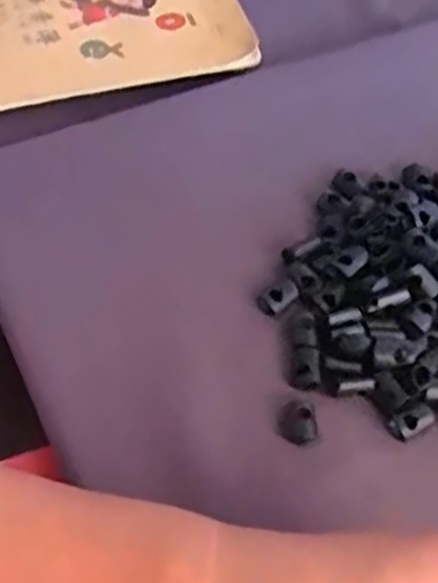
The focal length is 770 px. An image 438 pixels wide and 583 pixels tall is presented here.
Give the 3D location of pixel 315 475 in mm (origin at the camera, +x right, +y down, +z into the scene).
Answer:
(46, 89, 370)

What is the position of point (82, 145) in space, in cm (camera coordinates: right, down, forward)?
(-8.0, -8.3, 45.1)

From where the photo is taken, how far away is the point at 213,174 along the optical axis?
0.45 metres

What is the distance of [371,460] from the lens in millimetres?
375

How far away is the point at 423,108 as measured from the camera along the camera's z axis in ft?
1.63

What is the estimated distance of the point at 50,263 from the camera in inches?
16.44

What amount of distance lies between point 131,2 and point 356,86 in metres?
0.17

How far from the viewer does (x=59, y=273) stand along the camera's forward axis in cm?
41.6

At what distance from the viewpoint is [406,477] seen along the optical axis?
1.226 ft

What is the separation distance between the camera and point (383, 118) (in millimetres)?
487

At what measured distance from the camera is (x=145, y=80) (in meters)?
0.51

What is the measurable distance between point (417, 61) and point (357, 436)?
249 millimetres

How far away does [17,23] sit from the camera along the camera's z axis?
527 millimetres

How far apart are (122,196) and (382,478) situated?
20.6 cm

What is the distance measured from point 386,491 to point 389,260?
12.1 centimetres

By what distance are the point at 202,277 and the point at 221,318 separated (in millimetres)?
27

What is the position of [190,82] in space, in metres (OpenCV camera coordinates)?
(-0.020, -0.131, 0.512)
